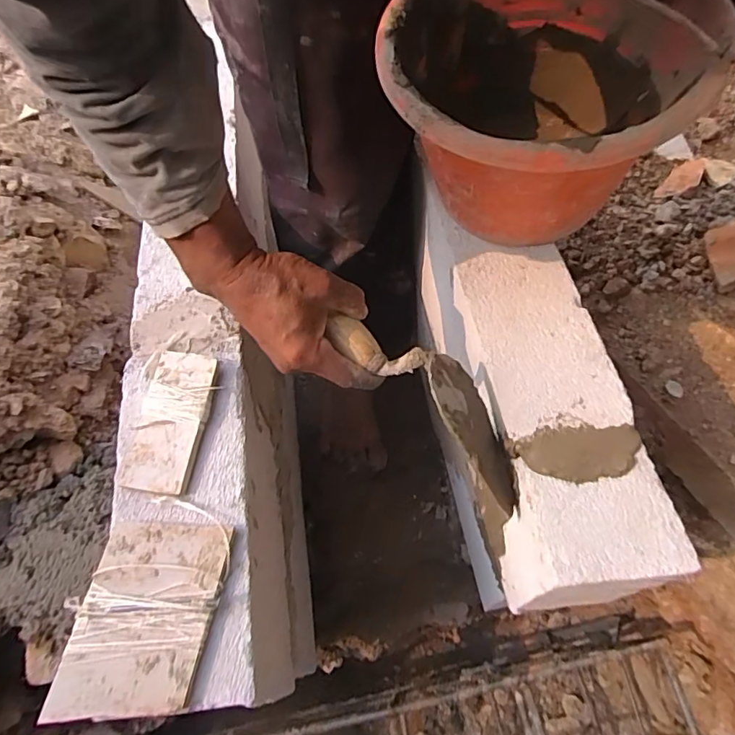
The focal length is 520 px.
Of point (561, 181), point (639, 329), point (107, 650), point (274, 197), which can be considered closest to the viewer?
point (107, 650)

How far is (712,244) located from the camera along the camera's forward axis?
0.698 m

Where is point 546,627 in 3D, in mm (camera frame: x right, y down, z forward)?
(392, 570, 1150)

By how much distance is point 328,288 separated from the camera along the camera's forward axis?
14.77 inches

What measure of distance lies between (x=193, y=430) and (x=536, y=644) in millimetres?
1050

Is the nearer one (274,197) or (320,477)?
(274,197)

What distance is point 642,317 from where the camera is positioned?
0.708 meters

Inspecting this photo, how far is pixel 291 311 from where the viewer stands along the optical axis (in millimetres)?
365

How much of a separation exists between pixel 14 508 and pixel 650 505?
0.695 metres

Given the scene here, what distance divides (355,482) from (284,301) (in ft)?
1.577

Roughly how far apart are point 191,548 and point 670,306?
662mm

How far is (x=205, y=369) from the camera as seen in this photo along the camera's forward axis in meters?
0.420

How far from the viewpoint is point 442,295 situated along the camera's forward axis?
1.828 feet

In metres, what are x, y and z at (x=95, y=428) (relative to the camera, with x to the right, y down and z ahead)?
(-0.399, 0.089, 0.760)

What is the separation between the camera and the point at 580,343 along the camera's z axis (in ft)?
1.397

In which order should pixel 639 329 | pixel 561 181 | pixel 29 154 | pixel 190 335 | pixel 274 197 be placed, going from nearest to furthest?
1. pixel 561 181
2. pixel 190 335
3. pixel 274 197
4. pixel 639 329
5. pixel 29 154

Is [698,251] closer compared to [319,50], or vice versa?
[319,50]

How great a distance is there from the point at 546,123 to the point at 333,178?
22.4 centimetres

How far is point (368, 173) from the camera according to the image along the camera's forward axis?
0.507m

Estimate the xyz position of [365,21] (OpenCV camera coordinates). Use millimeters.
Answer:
(-2, -272, 401)

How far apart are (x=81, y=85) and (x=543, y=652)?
1.252m

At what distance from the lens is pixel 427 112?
348 millimetres

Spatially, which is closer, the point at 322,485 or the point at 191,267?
the point at 191,267
